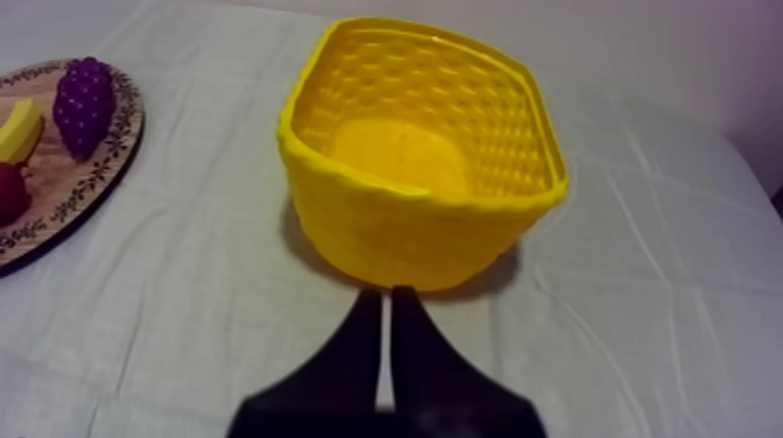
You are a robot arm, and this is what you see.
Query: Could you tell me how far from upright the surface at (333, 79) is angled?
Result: 7 degrees
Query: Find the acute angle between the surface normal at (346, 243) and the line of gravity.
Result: 82 degrees
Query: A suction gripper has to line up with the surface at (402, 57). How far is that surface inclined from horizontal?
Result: 85 degrees
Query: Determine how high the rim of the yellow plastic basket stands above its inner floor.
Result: 4.1 inches
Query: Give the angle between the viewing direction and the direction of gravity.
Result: 43 degrees
